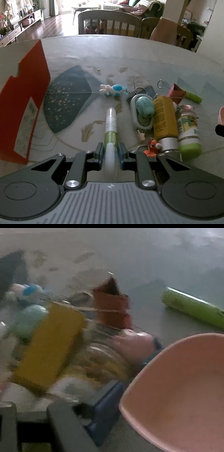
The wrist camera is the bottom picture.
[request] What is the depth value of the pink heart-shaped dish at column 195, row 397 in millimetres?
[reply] About 130 mm.
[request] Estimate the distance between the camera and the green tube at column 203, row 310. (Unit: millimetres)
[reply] Its depth is about 261 mm.
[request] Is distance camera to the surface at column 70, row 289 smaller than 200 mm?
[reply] No
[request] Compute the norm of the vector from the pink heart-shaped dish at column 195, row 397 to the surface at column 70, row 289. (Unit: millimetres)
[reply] It's about 242 mm.
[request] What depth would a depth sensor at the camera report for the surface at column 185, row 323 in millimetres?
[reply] 273 mm or so.
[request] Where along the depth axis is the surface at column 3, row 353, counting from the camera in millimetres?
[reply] I'd estimate 301 mm.
